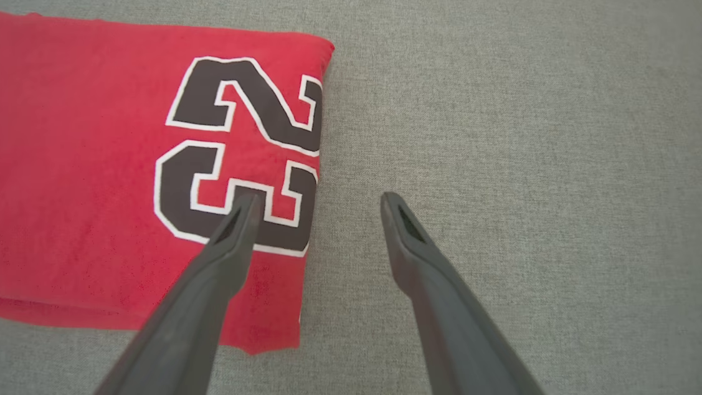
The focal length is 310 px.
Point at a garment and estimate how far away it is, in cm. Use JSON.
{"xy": [55, 165], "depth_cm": 13.7}
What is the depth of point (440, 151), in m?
0.170
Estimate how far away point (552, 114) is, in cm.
17.9
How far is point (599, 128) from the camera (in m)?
0.178
